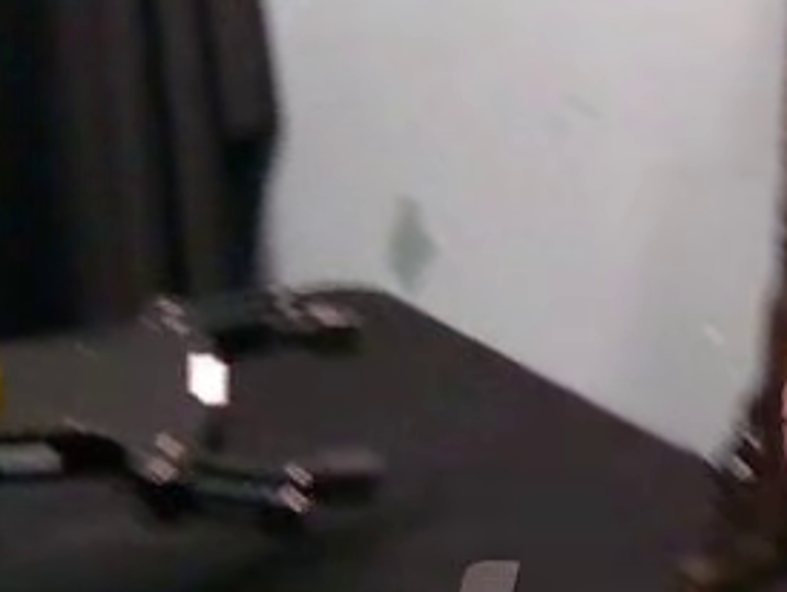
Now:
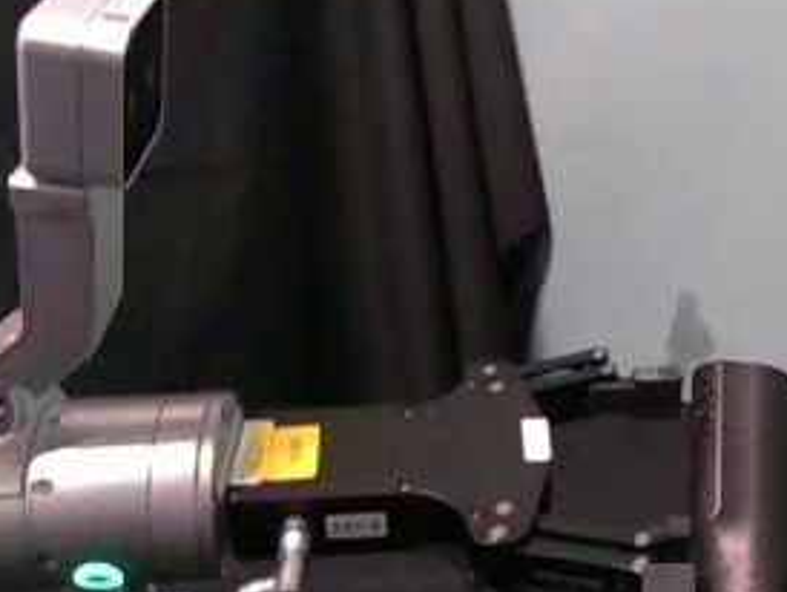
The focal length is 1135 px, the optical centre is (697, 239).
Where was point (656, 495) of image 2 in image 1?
[361, 400]
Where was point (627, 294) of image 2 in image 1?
[355, 195]
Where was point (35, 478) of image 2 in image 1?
out of view
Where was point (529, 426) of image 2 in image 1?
[204, 367]
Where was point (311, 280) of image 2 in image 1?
[19, 158]
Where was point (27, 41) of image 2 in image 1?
out of view
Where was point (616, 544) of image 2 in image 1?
[275, 481]
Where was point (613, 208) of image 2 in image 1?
[344, 109]
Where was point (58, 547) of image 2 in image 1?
out of view
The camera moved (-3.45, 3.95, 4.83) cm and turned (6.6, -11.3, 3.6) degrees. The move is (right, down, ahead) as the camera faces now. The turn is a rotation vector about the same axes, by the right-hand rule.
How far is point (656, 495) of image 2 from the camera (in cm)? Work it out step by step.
Same point in image 1: (361, 400)
Lens distortion: small
Without the rotation = (361, 400) rotated by (-6.6, 11.3, -3.6) degrees = (603, 542)
Shift in x = 603 - 656 = -53 px
Pixels from centre = 603 - 697 = -94 px
Depth = (focal length * move right - pixels from centre * move ahead) / shift = (1135 * (-3.45) - (-94) * 4.83) / (-53) = (-3915.75 - (-454.02)) / (-53) = -3461.73 / (-53) = 65.3 cm
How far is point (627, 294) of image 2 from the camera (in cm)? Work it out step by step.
Same point in image 1: (355, 195)
Lens distortion: small
Without the rotation = (355, 195) rotated by (-6.6, 11.3, -3.6) degrees = (590, 339)
Shift in y = 339 - 294 = 45 px
Pixels from centre = 339 - 239 = 100 px
Depth = (focal length * move down - pixels from centre * move ahead) / shift = (1135 * 3.95 - 100 * 4.83) / 45 = (4483.25 - 483) / 45 = 4000.25 / 45 = 88.9 cm
